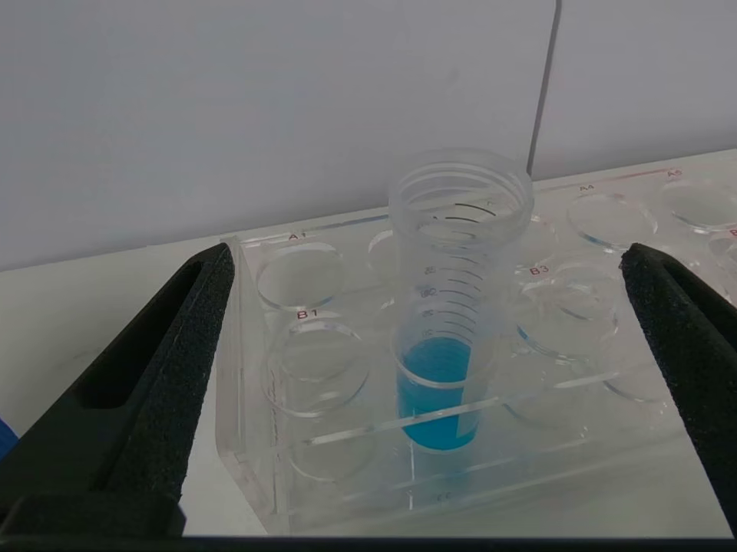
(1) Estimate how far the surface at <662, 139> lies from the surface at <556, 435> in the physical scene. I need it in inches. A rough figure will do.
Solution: Approx. 9 in.
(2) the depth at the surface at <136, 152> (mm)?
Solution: Approx. 248 mm.
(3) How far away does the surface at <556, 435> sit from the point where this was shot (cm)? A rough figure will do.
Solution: Approx. 20 cm.
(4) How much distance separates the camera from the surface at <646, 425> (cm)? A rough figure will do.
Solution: Approx. 20 cm.
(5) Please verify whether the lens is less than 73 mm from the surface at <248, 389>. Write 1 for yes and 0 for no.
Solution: 0
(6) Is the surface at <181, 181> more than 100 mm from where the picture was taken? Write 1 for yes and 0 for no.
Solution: 1
